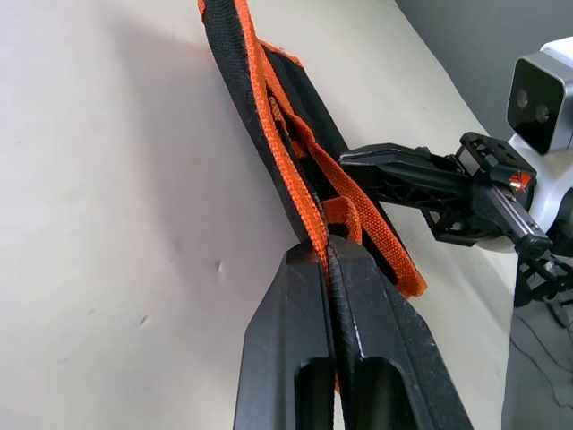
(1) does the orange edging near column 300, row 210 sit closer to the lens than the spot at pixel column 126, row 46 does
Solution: Yes.
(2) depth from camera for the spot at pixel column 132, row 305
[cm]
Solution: 11.3 centimetres.
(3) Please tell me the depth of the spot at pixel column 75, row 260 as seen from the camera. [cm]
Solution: 10.9 centimetres.
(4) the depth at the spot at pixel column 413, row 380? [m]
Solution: 0.056 metres.
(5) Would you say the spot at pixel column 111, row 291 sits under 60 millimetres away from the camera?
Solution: No.
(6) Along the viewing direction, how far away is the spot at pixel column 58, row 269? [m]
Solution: 0.105 metres.
